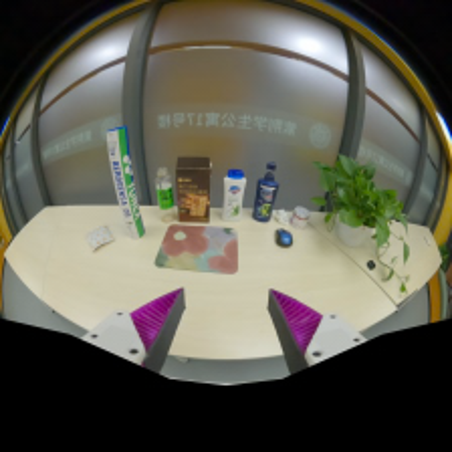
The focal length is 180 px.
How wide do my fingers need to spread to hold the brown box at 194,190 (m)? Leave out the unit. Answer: 0.112
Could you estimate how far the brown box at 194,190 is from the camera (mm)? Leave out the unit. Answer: 590
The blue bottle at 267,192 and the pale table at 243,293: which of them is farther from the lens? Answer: blue bottle
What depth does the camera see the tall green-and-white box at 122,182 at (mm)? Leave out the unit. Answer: 442
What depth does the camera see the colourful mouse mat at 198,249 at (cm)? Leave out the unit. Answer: 56.6
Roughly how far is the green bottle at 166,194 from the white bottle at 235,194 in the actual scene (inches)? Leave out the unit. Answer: 9.6
